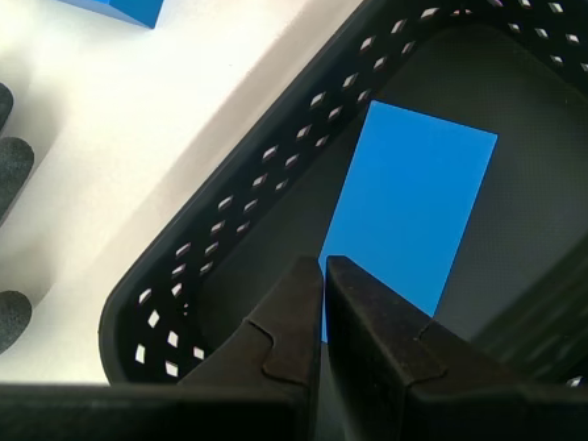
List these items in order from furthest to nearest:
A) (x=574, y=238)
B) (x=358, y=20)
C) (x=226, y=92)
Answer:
(x=226, y=92) > (x=574, y=238) > (x=358, y=20)

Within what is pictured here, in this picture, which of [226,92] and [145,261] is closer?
[145,261]

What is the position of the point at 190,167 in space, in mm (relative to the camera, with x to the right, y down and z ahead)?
(-50, -25, 243)

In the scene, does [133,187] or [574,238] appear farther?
[133,187]

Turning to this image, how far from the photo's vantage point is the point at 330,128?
0.207 m

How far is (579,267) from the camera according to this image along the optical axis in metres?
0.196

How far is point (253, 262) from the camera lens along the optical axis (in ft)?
0.761

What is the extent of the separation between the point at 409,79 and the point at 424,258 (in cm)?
8.4

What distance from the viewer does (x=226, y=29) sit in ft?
0.775

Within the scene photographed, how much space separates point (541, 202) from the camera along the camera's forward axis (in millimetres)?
199

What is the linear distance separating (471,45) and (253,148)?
0.103m

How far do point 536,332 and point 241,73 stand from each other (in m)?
0.164

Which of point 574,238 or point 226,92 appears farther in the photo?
point 226,92

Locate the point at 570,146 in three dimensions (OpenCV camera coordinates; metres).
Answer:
(0.104, -0.028, 0.196)

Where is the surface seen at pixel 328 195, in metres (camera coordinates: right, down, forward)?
(0.015, -0.011, 0.222)

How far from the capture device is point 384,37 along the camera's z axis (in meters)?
0.177

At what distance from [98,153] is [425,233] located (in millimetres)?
173

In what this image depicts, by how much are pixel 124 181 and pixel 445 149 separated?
0.523ft

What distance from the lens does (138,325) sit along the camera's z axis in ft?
0.646

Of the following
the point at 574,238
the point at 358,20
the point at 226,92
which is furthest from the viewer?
the point at 226,92

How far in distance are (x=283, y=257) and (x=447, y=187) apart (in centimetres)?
8.7

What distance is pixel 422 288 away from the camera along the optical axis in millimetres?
168

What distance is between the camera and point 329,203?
0.729ft
